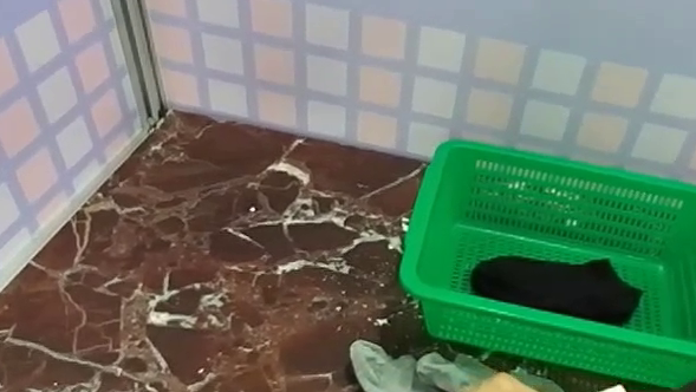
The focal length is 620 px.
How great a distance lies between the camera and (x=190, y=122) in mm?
961

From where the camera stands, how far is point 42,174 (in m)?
0.836

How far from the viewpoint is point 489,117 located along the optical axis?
875mm

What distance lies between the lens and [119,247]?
0.756 m

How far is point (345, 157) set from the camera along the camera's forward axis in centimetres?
91.5

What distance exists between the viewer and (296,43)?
35.64 inches

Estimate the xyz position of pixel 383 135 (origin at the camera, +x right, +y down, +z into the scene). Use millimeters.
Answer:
(54, -88, 947)

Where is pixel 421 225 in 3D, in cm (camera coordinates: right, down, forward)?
(7.6, 3.0, 63.8)

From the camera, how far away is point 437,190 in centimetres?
69.9

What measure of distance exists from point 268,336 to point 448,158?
11.42 inches

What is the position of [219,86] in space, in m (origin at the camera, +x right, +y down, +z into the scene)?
(-0.190, -0.160, 0.992)

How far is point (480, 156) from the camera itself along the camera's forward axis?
2.488 ft

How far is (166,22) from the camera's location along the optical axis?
952 millimetres
